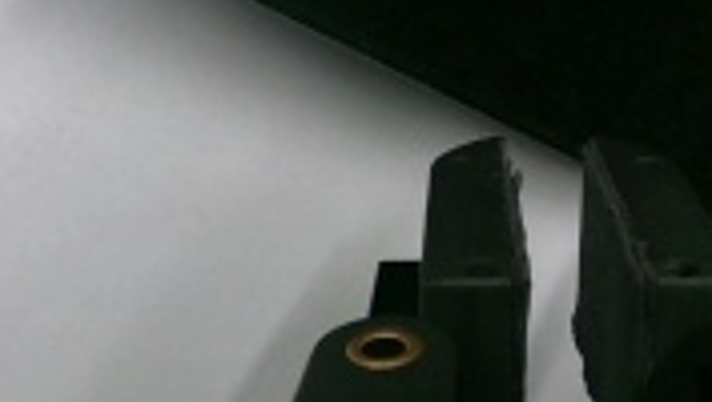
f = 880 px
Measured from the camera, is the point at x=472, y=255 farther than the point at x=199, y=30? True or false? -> false
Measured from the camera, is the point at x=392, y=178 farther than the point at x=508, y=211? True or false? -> true
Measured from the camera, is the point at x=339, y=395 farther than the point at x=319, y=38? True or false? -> false
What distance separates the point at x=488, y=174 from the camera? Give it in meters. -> about 0.098 meters
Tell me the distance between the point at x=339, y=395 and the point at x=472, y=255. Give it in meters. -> about 0.020 meters
